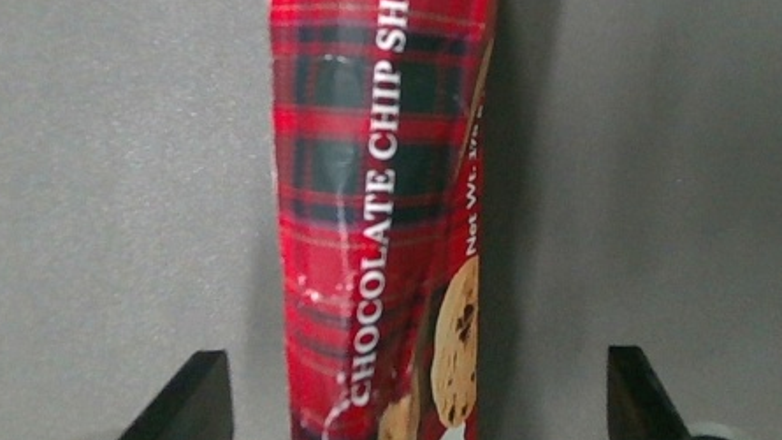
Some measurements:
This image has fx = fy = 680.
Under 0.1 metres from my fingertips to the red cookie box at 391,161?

yes

